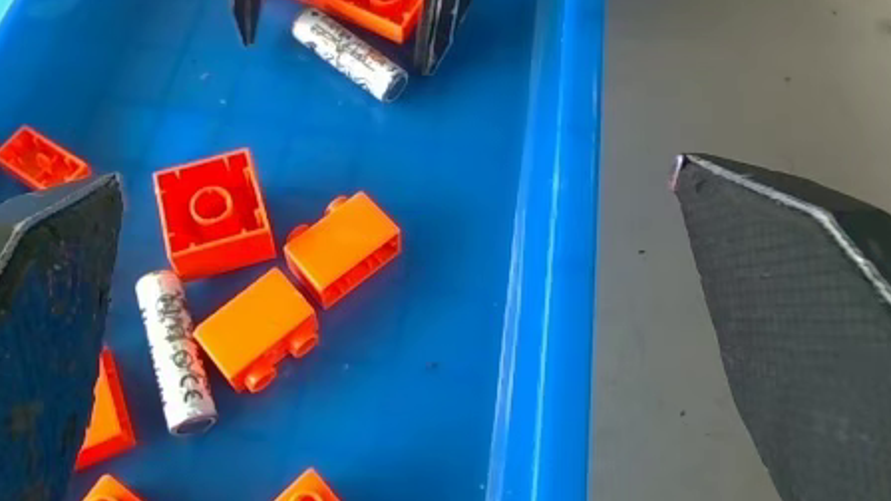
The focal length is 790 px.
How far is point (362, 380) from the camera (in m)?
0.21
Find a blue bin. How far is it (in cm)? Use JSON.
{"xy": [438, 404], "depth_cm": 20.9}
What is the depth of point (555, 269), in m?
0.17
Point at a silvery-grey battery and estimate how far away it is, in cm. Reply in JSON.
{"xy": [160, 293], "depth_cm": 22.0}
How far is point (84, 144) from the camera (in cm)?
26.5
